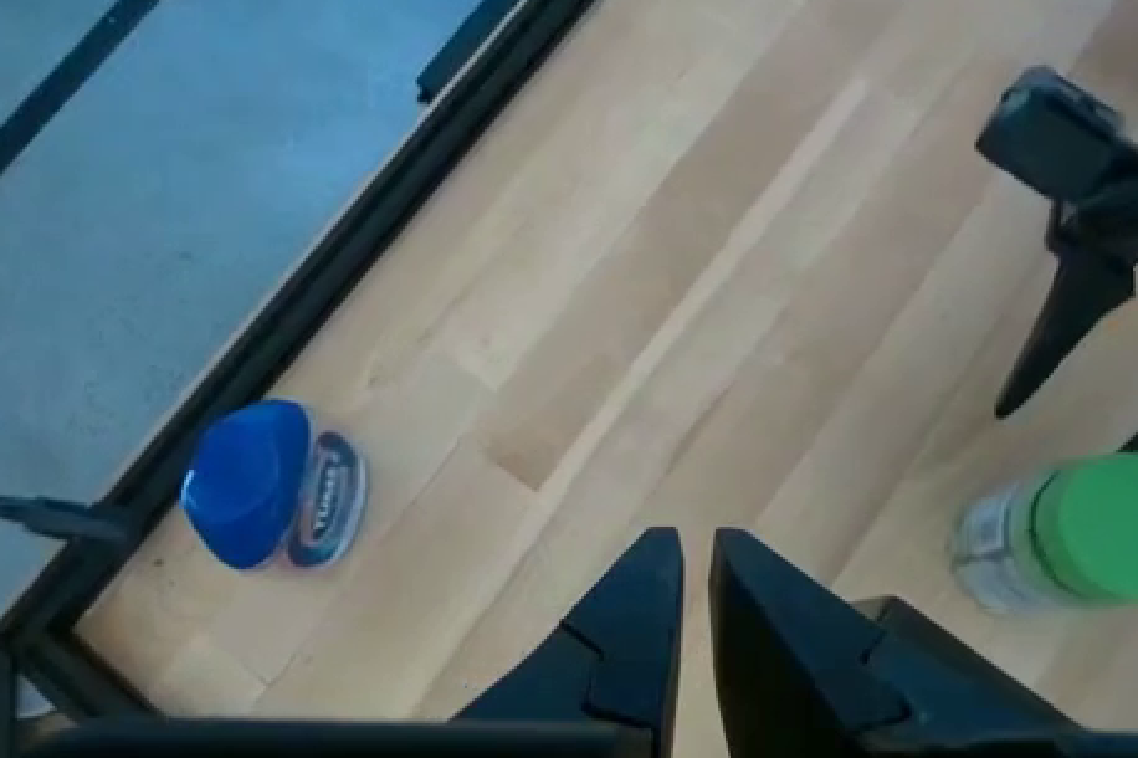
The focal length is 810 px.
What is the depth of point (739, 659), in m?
0.086
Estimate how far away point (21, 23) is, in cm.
151.9
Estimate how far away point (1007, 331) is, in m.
0.362
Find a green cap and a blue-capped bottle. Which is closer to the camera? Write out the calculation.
Green cap: pixel (1121, 523), depth ≈ 23.7 cm
Blue-capped bottle: pixel (277, 478), depth ≈ 31.5 cm
Comparison: 23.7 < 31.5
Closer to the camera: green cap
